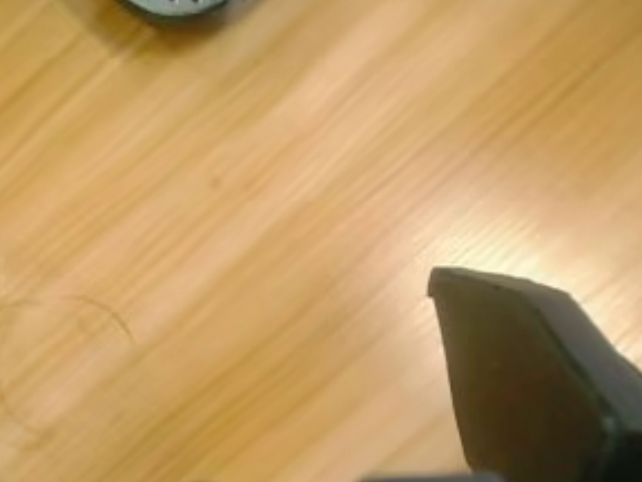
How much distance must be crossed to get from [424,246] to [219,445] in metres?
0.109

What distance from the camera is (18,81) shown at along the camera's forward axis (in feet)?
0.852

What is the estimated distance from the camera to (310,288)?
0.258m

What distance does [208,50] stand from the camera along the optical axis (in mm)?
271

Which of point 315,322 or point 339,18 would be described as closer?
point 315,322

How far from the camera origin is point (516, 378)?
100 millimetres

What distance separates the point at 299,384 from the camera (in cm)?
25.1

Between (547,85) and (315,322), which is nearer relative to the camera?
(315,322)

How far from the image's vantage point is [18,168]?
25.3 cm

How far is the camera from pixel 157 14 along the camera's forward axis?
24.8 centimetres

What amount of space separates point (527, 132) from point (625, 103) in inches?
1.50

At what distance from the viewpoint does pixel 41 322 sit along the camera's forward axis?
0.796 ft

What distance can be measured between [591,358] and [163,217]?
7.62 inches

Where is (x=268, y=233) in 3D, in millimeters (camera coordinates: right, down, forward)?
(-20, -3, 260)

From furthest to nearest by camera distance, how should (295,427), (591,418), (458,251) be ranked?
1. (458,251)
2. (295,427)
3. (591,418)

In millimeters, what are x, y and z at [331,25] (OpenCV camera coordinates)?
(2, -82, 279)

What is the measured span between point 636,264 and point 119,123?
0.668 feet

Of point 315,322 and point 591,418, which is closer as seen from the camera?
point 591,418

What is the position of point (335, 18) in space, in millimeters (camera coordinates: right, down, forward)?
(4, -85, 280)

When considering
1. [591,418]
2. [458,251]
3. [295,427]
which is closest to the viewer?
[591,418]

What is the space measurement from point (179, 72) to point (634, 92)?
17.3cm

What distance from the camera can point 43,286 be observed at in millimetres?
245

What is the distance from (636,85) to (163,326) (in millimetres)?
201
